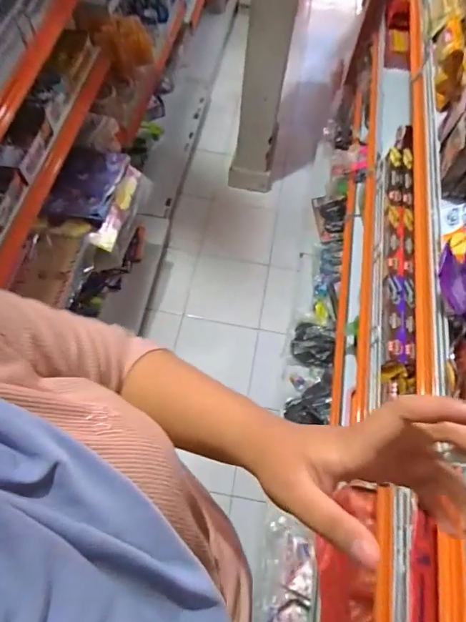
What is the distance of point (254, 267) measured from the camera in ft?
5.601

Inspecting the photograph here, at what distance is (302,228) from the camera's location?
1.705 m

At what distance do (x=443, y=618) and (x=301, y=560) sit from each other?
0.715 metres

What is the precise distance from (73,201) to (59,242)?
0.122 meters

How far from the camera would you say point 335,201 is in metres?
1.676

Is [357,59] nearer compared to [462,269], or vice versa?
[462,269]

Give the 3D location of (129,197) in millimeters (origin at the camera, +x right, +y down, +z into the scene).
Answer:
(-312, -340, 1230)

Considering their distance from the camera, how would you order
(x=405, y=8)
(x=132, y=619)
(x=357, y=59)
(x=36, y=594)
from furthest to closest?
1. (x=357, y=59)
2. (x=405, y=8)
3. (x=132, y=619)
4. (x=36, y=594)

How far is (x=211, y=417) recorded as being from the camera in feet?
1.136

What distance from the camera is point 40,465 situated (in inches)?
8.54

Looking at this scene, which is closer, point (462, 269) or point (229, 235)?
point (462, 269)

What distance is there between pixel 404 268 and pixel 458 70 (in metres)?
0.400

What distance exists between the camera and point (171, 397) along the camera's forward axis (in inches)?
14.71

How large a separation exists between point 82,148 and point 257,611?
4.413 ft

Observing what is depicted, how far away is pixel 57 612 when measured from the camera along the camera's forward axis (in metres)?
0.194

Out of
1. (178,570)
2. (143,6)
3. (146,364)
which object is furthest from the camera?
(143,6)

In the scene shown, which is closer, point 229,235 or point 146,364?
point 146,364

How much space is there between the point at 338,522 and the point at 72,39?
1.227 meters

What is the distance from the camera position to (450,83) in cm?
81.9

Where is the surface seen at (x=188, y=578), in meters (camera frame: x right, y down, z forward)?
(-0.027, 0.164, 0.252)

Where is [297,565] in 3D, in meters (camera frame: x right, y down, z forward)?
(0.174, 0.684, 1.101)

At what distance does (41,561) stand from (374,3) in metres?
2.124

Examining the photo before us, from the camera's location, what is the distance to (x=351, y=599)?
71.9cm
